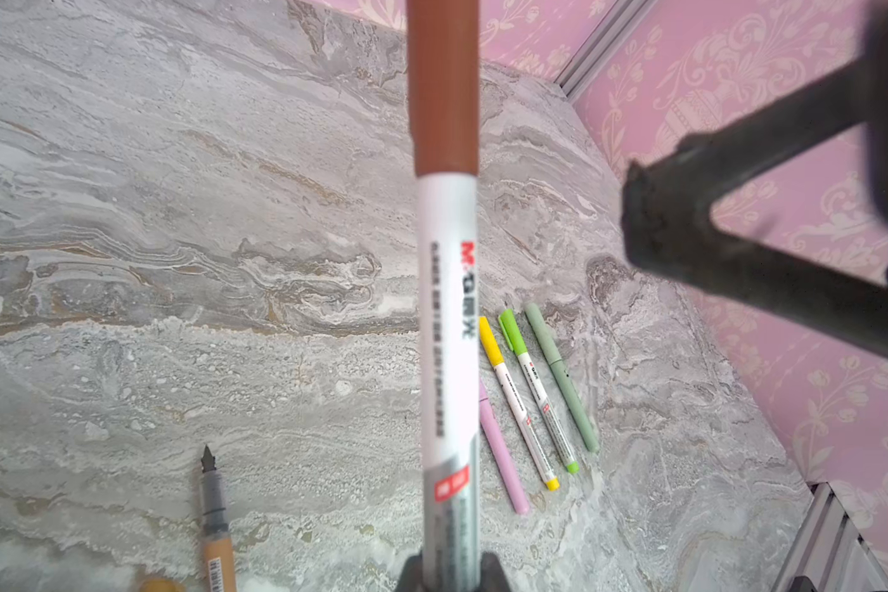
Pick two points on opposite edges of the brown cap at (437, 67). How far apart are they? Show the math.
Physical size ≈ 1.1 cm
Opposite edges: (408, 67), (477, 67)
Size in the image = 477 − 408 = 69 px
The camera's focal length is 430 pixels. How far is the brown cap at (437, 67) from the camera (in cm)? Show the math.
Distance from the camera = focal length × physical size / size in the image = 430 × 1.1 / 69 = 6.9 cm
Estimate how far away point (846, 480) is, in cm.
59.3
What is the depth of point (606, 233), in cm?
59.1
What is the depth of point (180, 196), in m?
0.280
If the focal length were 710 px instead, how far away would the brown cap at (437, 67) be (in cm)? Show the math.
Distance from the camera = focal length × physical size / size in the image = 710 × 1.1 / 69 = 11.3 cm
